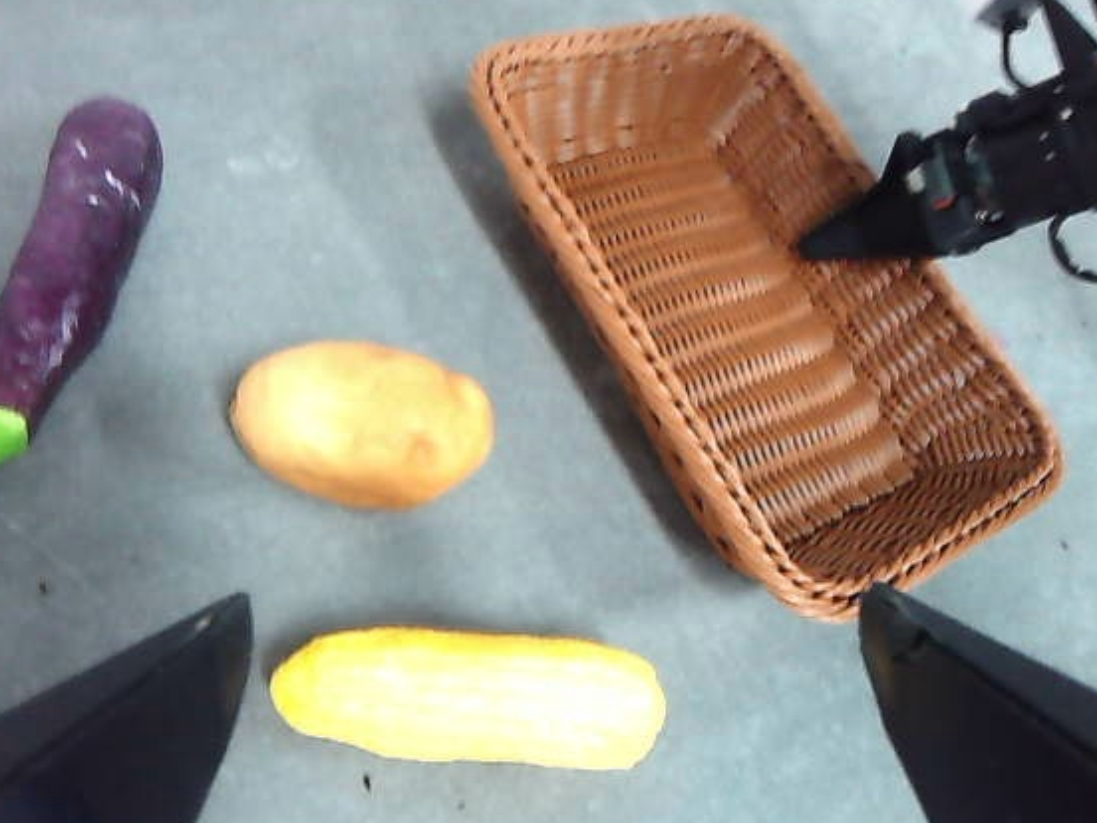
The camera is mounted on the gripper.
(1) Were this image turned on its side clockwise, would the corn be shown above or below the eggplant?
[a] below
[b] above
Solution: [a]
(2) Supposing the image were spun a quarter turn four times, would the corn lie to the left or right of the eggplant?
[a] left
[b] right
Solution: [b]
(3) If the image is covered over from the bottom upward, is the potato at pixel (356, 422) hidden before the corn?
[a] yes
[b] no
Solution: [b]
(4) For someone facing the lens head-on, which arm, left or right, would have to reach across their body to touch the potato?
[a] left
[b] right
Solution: [a]
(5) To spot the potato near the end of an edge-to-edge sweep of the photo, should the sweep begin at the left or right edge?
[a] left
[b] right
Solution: [b]
